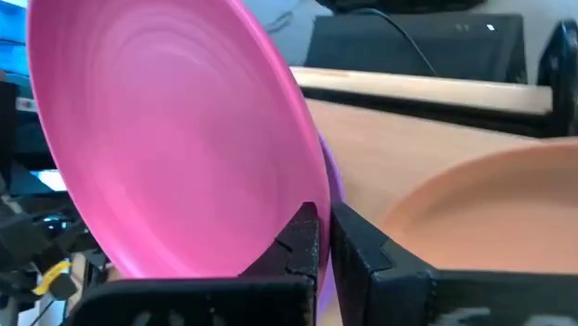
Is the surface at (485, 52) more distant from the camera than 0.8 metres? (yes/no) no
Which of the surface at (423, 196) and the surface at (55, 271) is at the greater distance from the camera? surface at (55, 271)
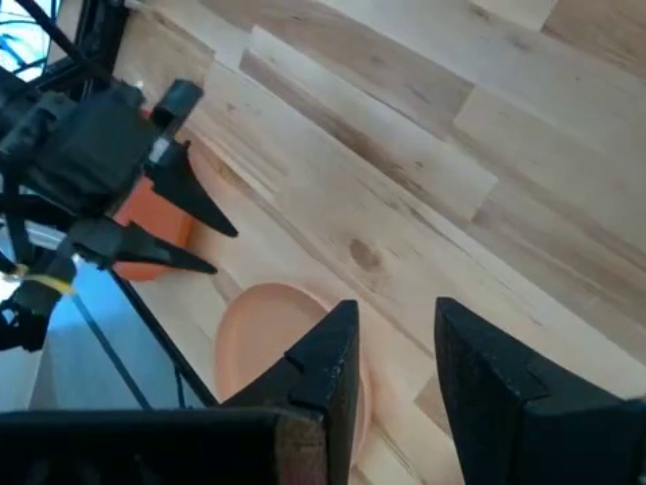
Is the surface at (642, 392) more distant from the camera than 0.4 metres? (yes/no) no
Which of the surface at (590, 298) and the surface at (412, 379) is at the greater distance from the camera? surface at (412, 379)
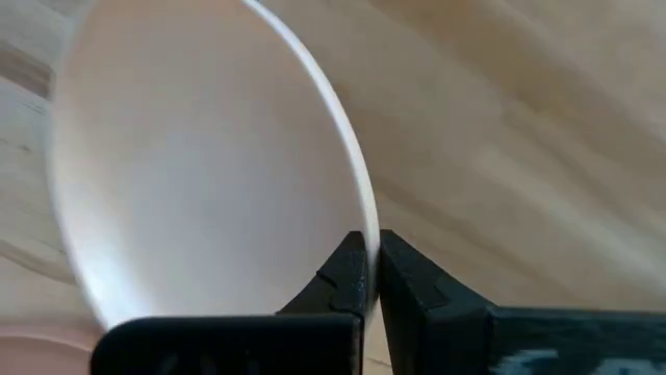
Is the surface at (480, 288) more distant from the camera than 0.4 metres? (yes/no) no
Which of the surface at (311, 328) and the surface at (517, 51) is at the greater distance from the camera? surface at (517, 51)
